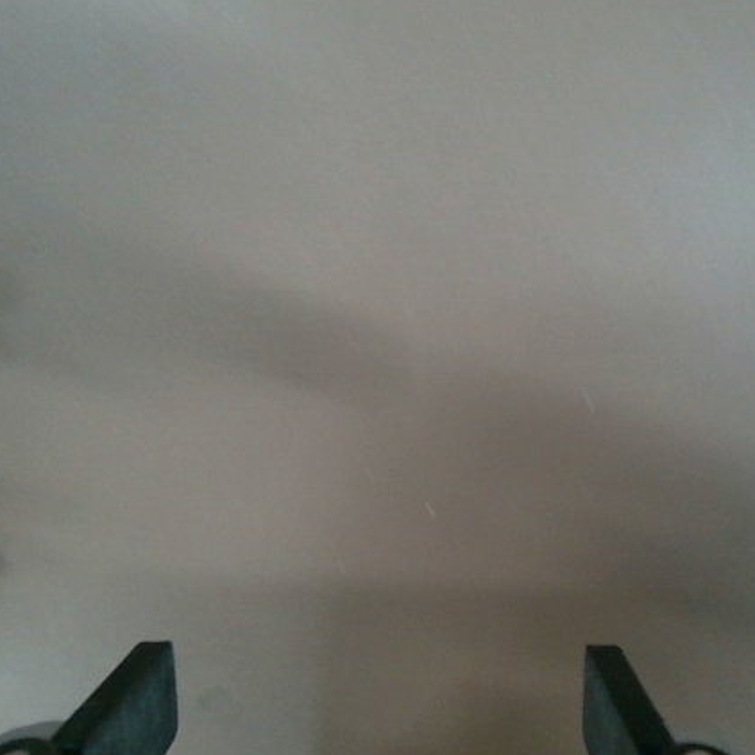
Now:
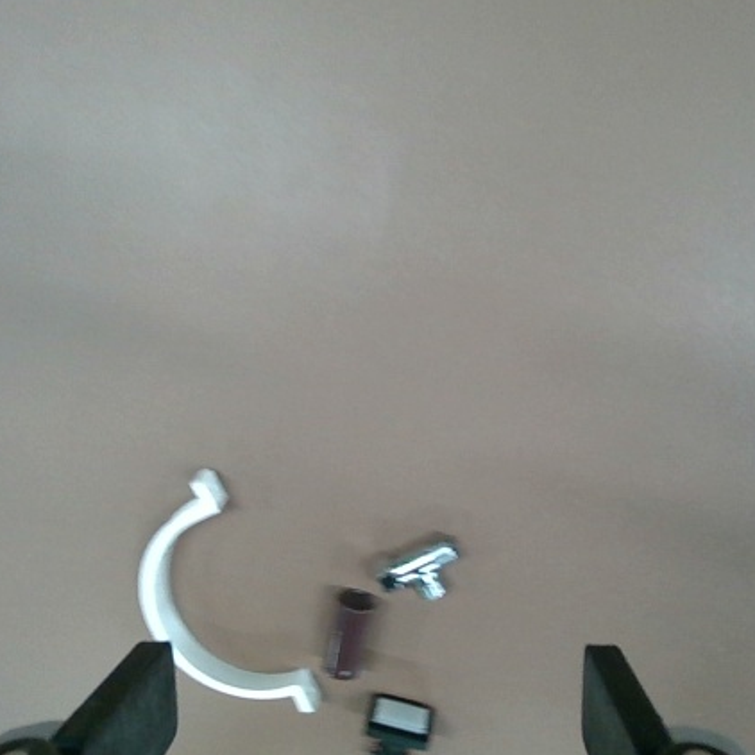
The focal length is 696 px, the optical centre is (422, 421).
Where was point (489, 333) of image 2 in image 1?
out of view
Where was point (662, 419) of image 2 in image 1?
[263, 83]
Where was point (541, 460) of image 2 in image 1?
[77, 144]
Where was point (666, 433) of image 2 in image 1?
[270, 110]
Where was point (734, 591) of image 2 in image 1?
[385, 385]
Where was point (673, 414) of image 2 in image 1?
[280, 74]
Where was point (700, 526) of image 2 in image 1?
[331, 277]
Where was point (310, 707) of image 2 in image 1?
out of view
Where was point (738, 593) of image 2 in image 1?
[390, 388]
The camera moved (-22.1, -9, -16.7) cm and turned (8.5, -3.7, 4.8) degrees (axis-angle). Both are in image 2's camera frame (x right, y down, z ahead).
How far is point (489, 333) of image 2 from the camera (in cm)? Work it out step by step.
Match in image 1: out of view, so can't triangulate
Estimated depth ≈ 47.2 cm
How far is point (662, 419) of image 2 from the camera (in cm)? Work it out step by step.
Match in image 1: (263, 83)
Lens distortion: small
Corrected for the turn = (263, 83) rotated by (-8.5, 3.7, -4.8) degrees = (296, 218)
Disparity in x = 296 - 662 = -366 px
Pixels from centre = 296 - 422 = -126 px
Depth = (focal length · move right - pixels from centre · move ahead) / disparity = (696 · (-22.1) - (-126) · (-16.7)) / (-366) = (-15381.6 - 2104.2) / (-366) = -17485.8 / (-366) = 47.8 cm
